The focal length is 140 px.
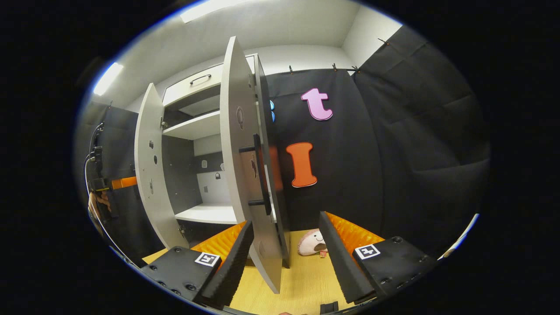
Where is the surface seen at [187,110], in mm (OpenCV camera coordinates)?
(-455, -279, 524)

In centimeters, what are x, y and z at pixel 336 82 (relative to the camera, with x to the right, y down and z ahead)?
(33.3, -53.5, 67.8)

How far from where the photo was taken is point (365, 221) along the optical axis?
0.627m

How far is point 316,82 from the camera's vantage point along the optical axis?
27.59 inches

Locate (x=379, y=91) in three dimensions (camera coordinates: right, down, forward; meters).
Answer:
(0.545, -0.436, 0.536)

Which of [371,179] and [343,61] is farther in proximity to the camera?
[343,61]

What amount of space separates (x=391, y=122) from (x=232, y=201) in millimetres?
760

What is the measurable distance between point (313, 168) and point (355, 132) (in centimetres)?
31.1

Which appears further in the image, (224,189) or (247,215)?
(224,189)

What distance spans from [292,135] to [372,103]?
51.0 centimetres

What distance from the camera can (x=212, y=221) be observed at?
0.406m

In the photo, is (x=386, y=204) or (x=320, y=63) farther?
(x=320, y=63)

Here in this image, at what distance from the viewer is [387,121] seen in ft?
1.751

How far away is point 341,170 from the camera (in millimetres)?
668

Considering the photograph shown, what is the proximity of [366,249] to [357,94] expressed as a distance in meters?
0.868

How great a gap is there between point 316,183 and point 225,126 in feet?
2.013

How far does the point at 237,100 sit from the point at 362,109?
705 millimetres

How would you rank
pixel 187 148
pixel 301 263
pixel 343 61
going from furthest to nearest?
pixel 343 61, pixel 187 148, pixel 301 263

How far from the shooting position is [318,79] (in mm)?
705

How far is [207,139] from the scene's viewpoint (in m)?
0.628

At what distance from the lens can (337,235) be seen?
0.090 meters

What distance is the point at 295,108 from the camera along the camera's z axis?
71.5cm

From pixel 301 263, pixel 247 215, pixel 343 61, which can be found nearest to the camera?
pixel 247 215
